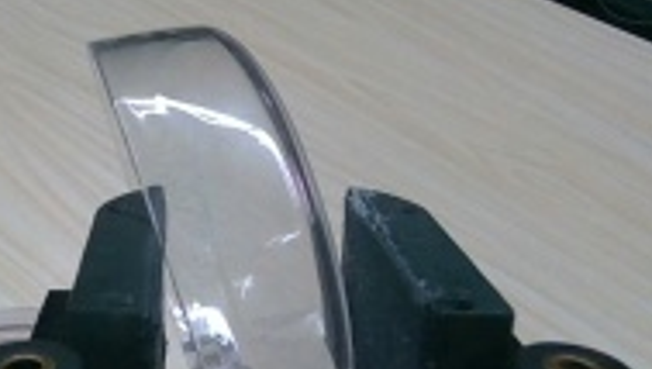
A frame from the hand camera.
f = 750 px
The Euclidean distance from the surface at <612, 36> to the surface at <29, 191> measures 36.1 cm.
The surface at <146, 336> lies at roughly 7.1 cm from the camera.
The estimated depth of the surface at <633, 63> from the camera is 47.5 cm.
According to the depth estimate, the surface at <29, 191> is 32.2 cm from the camera.
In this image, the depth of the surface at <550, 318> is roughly 32.2 cm.
